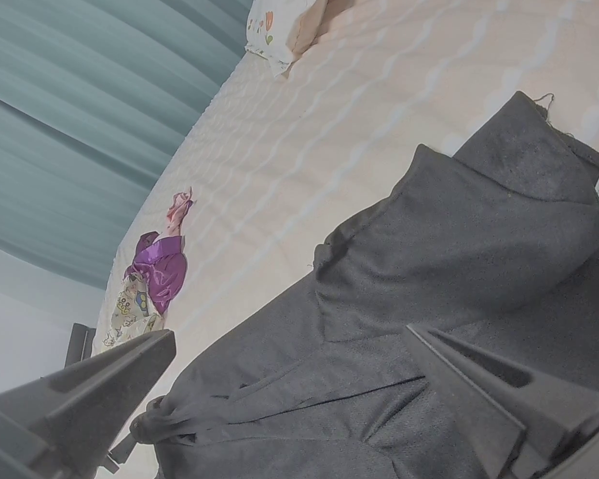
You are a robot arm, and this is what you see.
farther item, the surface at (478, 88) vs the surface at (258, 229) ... The surface at (258, 229).
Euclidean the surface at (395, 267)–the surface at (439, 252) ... 3.4 centimetres.
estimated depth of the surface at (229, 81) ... 87.6 centimetres.
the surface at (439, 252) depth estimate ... 16.3 centimetres.
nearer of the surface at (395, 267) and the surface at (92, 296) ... The surface at (395, 267).
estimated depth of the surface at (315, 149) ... 30.7 centimetres.
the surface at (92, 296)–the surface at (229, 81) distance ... 259.5 centimetres.
